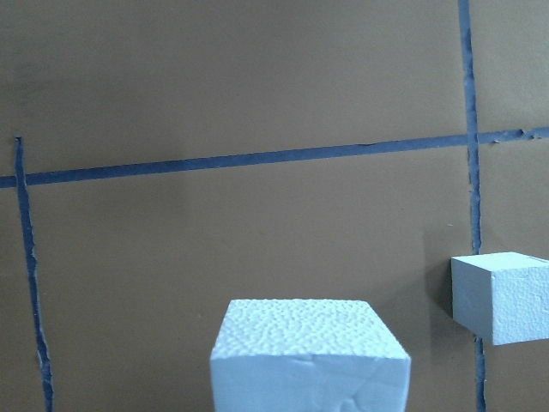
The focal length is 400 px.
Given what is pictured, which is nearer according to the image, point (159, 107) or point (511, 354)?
point (159, 107)

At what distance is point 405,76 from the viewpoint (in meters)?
0.35

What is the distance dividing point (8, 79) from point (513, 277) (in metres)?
0.44

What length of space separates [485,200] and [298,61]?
0.21 m

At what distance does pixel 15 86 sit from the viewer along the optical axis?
33.6 centimetres

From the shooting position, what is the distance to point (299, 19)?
346mm

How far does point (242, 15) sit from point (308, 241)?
20.5cm

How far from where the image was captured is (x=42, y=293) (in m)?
0.35

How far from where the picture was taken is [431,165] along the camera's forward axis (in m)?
0.36

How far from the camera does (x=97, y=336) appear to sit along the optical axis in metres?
0.35

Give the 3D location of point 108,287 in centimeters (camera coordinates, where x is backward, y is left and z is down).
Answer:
(-35.2, 14.7, 6.9)

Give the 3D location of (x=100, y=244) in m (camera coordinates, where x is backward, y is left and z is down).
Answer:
(-0.349, 0.152, 0.031)

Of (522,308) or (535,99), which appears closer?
(522,308)

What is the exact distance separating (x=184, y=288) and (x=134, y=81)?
0.18 metres

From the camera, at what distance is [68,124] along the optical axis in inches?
13.40

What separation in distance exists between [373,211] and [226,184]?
135mm

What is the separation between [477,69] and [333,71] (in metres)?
0.13

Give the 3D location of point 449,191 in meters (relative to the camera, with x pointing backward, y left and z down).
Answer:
(-0.365, -0.159, -0.015)

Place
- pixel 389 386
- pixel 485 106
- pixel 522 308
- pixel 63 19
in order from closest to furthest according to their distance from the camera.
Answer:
pixel 389 386
pixel 522 308
pixel 63 19
pixel 485 106

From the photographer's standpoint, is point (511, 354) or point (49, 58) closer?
point (49, 58)

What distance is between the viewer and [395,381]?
0.10 m

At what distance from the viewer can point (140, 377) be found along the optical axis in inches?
14.17

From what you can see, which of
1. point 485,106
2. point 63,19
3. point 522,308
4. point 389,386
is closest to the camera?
point 389,386
